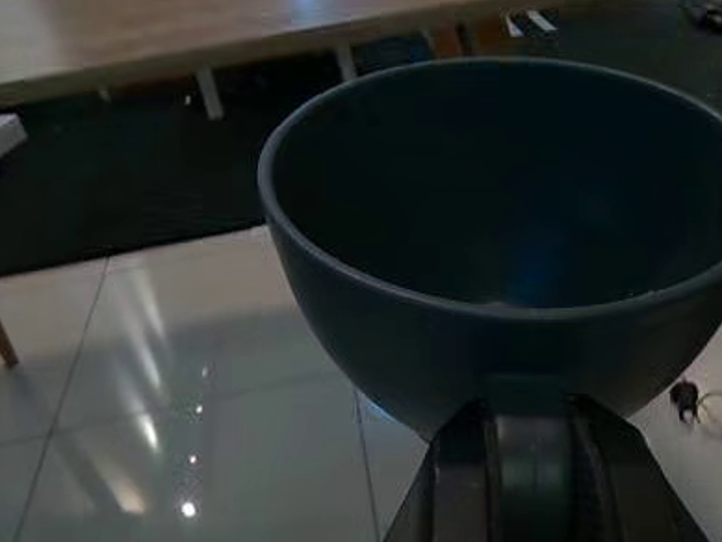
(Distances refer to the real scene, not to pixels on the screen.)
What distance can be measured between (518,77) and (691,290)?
0.072m

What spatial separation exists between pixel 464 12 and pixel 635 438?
67.5 cm

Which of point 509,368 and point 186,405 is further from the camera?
point 186,405

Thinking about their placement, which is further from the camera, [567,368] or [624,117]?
[624,117]

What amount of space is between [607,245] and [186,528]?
1.022 meters

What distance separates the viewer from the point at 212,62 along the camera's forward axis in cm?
70.9

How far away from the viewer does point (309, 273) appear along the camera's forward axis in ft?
0.350

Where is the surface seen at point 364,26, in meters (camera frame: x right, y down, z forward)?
(0.004, -0.217, 0.702)

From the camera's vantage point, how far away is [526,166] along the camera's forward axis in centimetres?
16.0

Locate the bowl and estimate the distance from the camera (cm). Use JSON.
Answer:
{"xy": [518, 221], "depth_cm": 16.5}

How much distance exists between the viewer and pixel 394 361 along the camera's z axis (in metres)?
0.105

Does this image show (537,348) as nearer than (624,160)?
Yes

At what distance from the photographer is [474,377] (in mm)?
101

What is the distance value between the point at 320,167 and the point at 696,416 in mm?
1084

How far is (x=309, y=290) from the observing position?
111mm

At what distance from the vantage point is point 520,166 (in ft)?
0.526

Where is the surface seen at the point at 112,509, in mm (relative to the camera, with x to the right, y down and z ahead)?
(-359, 347, 1119)

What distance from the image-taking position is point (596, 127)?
14.8 centimetres
